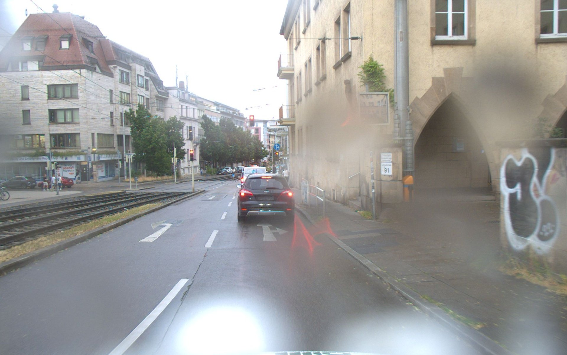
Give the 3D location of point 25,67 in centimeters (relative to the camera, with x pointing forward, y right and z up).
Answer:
(6639, -3660, 1415)

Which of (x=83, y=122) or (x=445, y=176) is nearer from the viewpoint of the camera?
(x=445, y=176)

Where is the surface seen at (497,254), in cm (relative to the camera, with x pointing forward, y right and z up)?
(759, 334, -122)

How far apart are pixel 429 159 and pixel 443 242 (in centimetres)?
993

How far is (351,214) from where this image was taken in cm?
1612

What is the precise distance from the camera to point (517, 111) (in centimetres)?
1609

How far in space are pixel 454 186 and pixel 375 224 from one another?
7.58 m

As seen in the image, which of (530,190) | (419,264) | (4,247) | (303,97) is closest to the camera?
(530,190)

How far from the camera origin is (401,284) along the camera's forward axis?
22.2 ft

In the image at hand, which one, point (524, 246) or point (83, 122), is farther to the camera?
point (83, 122)

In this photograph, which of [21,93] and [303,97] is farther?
[21,93]

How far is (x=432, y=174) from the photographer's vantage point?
19.5 meters

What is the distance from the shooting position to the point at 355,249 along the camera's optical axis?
995cm

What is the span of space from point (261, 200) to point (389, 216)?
148 inches

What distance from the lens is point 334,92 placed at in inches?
842

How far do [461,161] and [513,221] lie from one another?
13.0 metres

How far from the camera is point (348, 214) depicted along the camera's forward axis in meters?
16.2

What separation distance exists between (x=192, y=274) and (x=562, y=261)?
5.19 m

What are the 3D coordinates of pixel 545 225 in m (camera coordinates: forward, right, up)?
(6.37, 3.44, -0.65)

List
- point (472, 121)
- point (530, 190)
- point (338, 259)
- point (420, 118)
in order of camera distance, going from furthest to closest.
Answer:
point (472, 121) > point (420, 118) > point (338, 259) > point (530, 190)

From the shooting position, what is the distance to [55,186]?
53.3 meters

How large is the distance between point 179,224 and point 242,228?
7.64ft

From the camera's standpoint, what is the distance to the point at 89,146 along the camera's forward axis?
64423 mm
